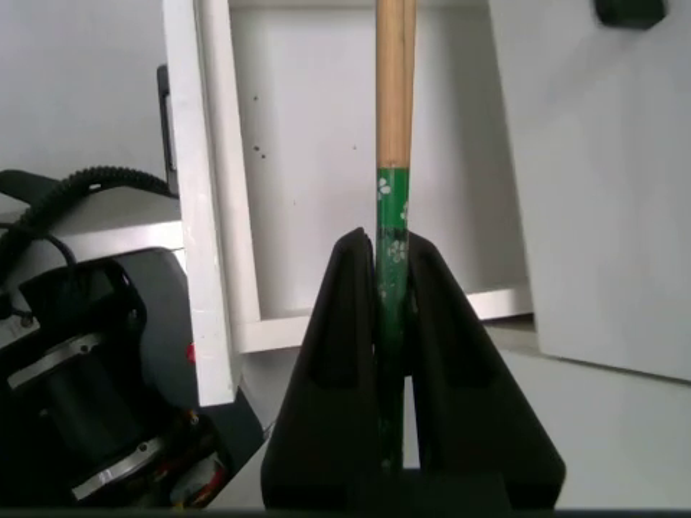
which one is more distant the spot at [452, 197] or the spot at [573, 321]
Answer:
spot at [452, 197]
is the spot at [662, 327] further away than 30 centimeters from cam
Yes or no?
Answer:
No
Please report the distance between the lens and the spot at [649, 81]. Report lengths in cm. Just the number.
Answer:
17.2
Depth estimate for the spot at [216, 41], please. Report lengths in cm. Just the number.
Answer:
28.4
Estimate how far from the lens the spot at [550, 399] is. Report lengths in cm. Just the number.
Answer:
25.7
Estimate the distance between the camera and the spot at [301, 287]. Report lengths in cm. Just the number.
Answer:
42.1
Please compute the straight-line distance between the spot at [216, 41] and the spot at [550, 399]. Report lengths in cm. Just the number.
Answer:
28.6
